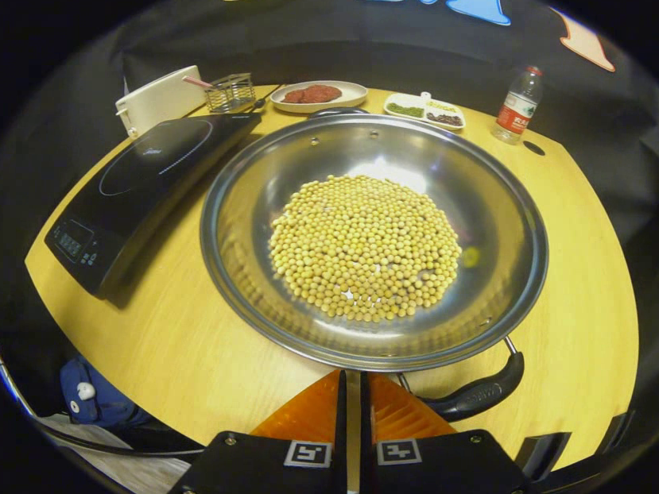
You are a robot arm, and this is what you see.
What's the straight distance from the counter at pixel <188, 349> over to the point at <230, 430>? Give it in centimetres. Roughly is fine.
8
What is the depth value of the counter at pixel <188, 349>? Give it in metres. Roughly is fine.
0.18
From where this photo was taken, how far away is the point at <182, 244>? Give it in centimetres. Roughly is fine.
24
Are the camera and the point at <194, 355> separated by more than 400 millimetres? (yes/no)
no
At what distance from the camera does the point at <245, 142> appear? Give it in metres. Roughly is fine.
0.36
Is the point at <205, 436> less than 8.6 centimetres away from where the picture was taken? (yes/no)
no
